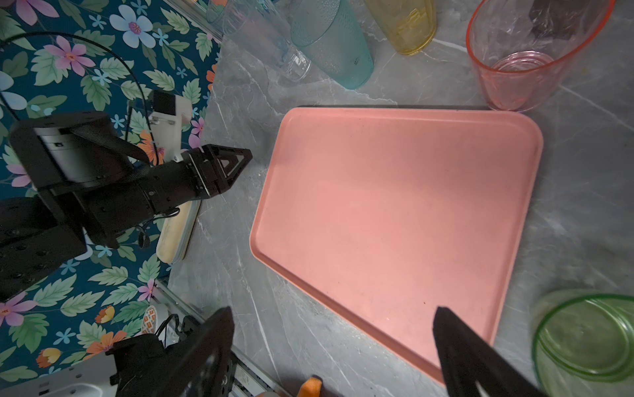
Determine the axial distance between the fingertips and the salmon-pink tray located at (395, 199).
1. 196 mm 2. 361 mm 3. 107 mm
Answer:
1.
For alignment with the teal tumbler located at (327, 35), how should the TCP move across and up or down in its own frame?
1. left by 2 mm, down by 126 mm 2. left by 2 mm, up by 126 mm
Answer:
2.
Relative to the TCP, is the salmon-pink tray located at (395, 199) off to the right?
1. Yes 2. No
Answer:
1.
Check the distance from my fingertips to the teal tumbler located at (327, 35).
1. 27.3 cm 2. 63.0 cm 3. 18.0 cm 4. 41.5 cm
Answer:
1.
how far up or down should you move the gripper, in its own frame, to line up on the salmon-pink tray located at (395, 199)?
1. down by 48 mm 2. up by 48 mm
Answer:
1.
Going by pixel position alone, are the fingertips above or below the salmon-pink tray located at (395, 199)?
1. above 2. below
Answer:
2.
